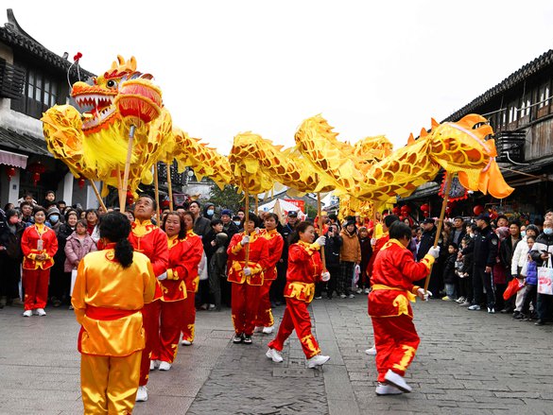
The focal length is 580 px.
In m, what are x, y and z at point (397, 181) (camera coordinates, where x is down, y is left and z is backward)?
(-0.27, -1.24, -6.00)

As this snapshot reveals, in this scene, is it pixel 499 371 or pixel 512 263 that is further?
pixel 512 263

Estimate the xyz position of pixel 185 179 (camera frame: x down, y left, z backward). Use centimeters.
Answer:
(-139, 445, -2853)

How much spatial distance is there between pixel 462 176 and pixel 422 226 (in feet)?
27.1

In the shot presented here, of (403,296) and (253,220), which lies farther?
(253,220)

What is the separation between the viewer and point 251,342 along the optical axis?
748 cm

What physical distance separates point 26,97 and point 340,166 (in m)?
12.3

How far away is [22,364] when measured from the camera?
234 inches

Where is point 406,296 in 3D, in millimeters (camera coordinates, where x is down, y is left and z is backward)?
(855, -1246, -5645)

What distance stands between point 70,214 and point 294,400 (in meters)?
6.51

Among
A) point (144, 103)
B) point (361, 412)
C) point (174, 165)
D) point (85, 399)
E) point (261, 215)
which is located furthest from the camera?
point (174, 165)

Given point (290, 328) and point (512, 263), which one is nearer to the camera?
point (290, 328)

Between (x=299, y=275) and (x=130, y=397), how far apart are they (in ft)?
8.93

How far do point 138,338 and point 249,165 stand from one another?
346cm

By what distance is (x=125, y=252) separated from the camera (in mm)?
3880

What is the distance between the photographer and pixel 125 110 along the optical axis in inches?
232

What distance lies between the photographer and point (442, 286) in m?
13.8

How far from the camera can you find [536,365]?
6.74 m

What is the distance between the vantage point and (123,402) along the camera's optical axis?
12.6 feet

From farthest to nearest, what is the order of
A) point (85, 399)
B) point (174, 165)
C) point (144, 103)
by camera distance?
point (174, 165), point (144, 103), point (85, 399)

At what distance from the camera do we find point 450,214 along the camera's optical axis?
2132 cm

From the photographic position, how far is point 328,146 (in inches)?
263

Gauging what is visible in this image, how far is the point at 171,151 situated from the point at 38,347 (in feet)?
10.9
